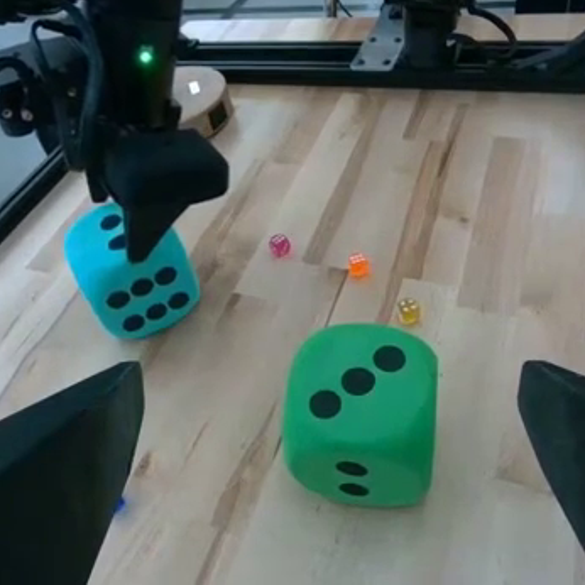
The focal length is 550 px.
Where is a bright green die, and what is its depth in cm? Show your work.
Location: (366, 367)
Endpoints: (354, 503), (365, 326)
Size in pixels = √((365 - 354)² + (503 - 326)²) = 177 px
Actual size ≈ 10.0 cm
Depth = focal length × actual size / size in pixels = 550 × 10.0 / 177 = 31.1 cm
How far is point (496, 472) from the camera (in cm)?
32.0
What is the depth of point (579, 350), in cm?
36.2
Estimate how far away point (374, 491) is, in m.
0.29
